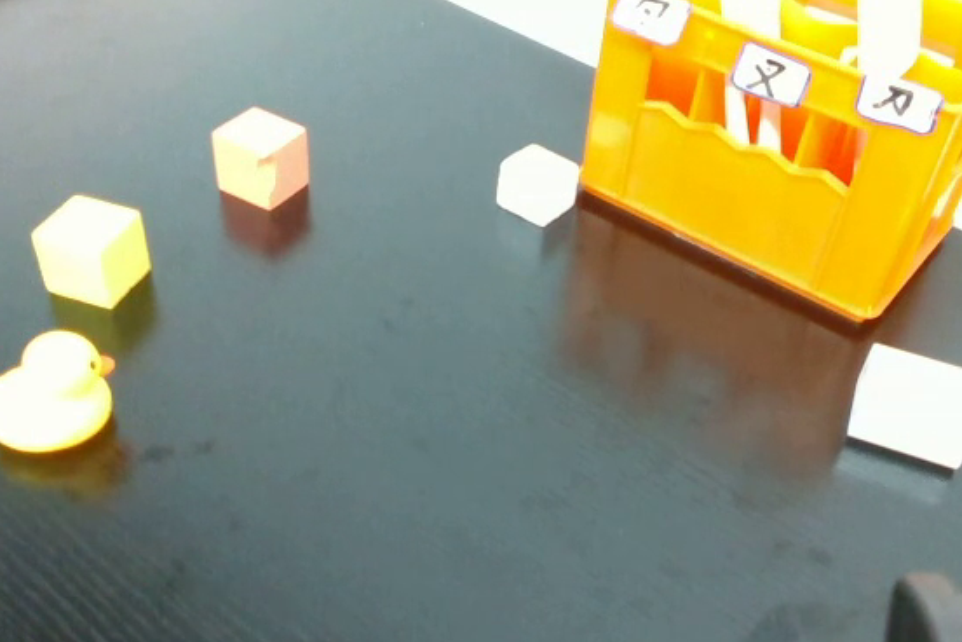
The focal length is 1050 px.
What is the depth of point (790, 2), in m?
0.582
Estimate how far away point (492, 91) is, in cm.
70.4
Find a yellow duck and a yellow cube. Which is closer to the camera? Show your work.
Yellow duck: at (49, 405), depth ≈ 43.3 cm
Yellow cube: at (91, 248), depth ≈ 49.3 cm
Compare the depths: 43.3 < 49.3
Closer: yellow duck
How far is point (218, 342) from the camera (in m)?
0.501
